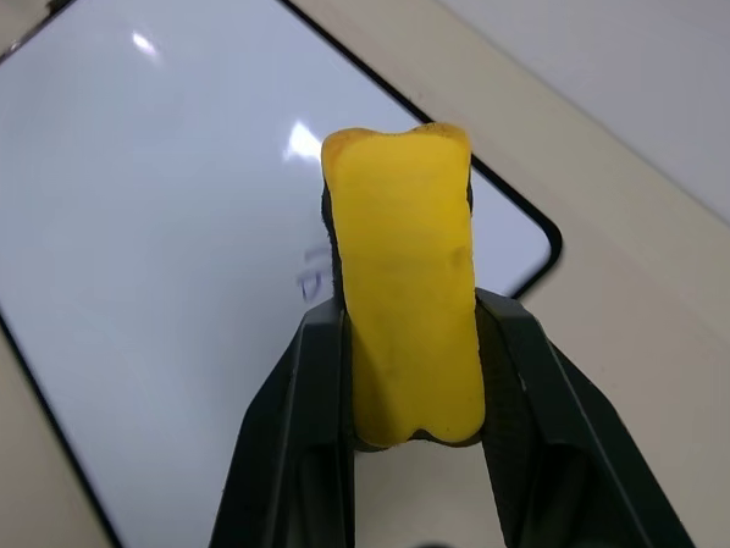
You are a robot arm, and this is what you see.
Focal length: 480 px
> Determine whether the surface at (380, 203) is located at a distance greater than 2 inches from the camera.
Yes
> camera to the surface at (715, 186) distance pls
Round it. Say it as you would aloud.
Nine inches
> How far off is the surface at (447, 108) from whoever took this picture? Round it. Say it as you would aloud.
Nine inches
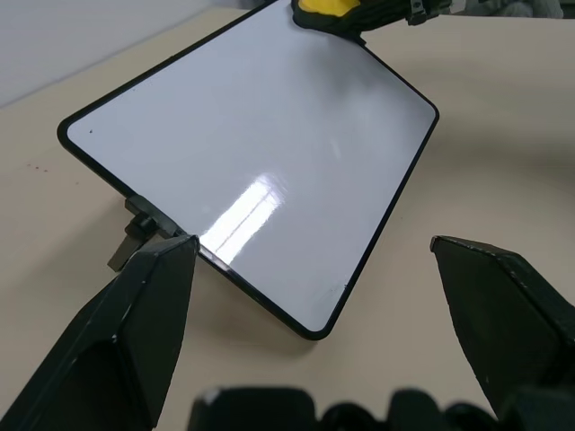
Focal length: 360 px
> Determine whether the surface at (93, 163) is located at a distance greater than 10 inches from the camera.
No
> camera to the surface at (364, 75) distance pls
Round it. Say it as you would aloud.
Thirteen inches
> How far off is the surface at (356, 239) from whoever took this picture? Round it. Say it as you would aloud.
Ten inches
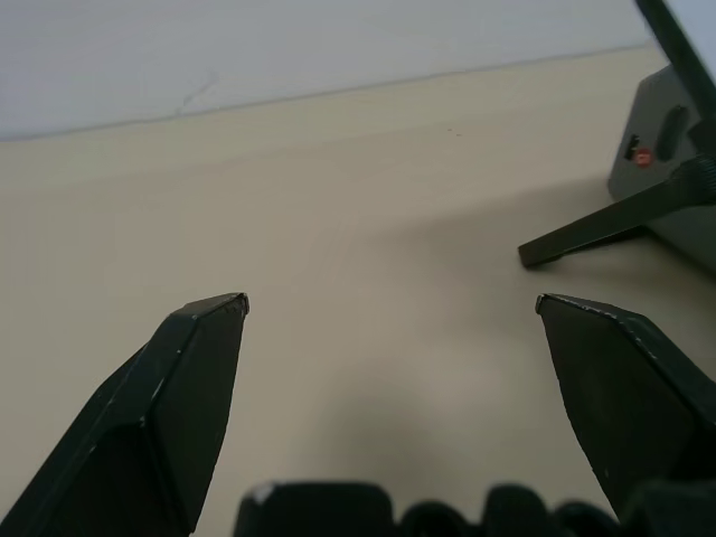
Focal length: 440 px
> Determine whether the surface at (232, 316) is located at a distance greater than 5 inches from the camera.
No
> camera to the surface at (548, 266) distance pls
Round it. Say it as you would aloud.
Eight inches
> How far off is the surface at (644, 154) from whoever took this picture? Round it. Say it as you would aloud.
Eight inches
